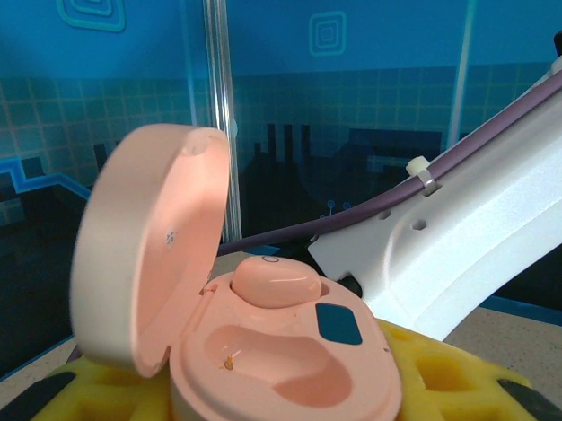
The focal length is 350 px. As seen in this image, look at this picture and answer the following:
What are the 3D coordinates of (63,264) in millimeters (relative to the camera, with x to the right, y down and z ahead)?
(-357, 88, 566)

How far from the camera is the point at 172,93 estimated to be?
2.334ft

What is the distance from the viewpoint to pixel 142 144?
0.208ft

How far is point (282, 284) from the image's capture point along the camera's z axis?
0.087m

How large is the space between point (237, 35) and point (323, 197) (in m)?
0.401

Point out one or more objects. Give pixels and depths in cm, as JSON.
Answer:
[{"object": "pink charging case", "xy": [288, 355], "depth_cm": 7.0}, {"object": "seated earbud", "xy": [270, 282], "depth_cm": 8.7}]

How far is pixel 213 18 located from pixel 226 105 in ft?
0.599

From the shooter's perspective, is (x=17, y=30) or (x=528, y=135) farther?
(x=17, y=30)

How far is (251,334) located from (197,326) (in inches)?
0.46

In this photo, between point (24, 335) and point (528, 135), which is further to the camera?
point (24, 335)

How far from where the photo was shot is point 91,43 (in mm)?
557

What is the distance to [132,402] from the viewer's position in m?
0.061

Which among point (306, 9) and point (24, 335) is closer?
point (24, 335)

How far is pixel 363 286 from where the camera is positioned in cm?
12.8

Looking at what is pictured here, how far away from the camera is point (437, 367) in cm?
7.3

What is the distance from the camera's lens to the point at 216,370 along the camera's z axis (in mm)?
61

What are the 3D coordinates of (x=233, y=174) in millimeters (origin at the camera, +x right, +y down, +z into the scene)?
(-117, -89, 869)

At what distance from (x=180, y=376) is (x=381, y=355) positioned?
1.49 inches
